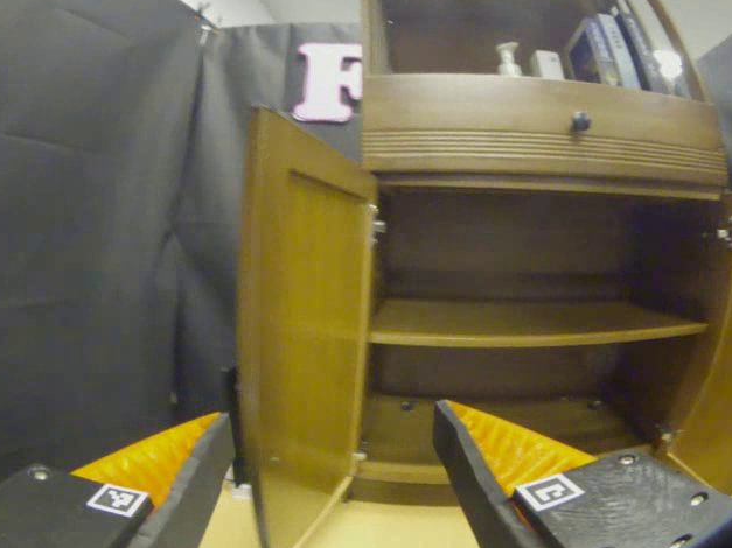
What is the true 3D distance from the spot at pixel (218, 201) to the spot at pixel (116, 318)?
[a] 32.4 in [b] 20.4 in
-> b
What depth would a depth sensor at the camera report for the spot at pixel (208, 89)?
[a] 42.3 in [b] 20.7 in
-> a
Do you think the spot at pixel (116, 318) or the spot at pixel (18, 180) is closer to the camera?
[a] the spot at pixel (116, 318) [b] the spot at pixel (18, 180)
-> b
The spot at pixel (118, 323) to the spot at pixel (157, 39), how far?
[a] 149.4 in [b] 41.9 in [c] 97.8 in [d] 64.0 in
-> b
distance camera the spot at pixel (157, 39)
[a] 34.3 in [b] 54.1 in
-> a
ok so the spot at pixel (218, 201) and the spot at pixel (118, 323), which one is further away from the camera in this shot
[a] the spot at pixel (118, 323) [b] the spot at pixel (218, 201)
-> b
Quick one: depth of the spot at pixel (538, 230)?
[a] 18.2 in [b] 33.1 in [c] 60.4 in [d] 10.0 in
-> b
